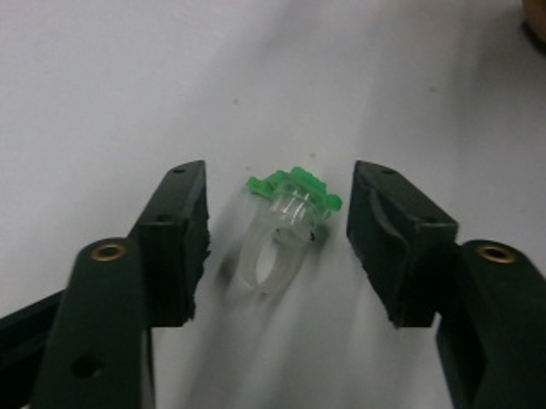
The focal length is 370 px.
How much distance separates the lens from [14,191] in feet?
0.362

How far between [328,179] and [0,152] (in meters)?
0.109

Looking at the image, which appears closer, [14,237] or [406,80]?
[14,237]

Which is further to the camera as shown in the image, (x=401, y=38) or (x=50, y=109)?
(x=401, y=38)

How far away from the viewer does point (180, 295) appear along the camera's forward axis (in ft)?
0.237

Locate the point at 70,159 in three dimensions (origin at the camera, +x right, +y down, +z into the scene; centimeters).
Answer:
(-6.7, -1.5, 11.8)

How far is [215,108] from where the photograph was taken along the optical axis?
0.440ft

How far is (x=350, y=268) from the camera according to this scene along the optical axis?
0.109m

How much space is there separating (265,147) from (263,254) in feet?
0.129

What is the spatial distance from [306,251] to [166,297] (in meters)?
0.049

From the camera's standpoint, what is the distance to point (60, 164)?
117mm

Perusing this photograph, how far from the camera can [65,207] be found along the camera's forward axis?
11.0cm

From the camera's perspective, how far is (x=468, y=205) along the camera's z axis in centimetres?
12.4

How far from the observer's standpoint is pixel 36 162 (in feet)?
0.381

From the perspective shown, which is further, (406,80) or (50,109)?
(406,80)

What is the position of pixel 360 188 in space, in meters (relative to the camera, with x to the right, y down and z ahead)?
(0.021, -0.004, 0.091)

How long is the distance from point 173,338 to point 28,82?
0.110 meters

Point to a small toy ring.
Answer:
(284, 227)
